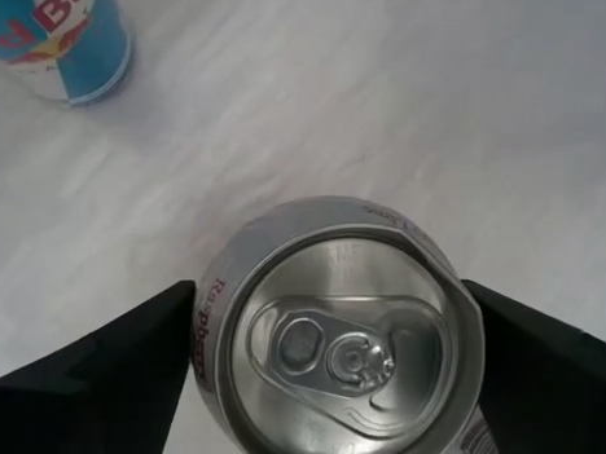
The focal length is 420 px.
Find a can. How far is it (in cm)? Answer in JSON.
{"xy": [338, 325], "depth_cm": 8.2}
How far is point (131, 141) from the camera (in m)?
0.189
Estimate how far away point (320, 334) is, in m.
0.082
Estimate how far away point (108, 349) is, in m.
0.068
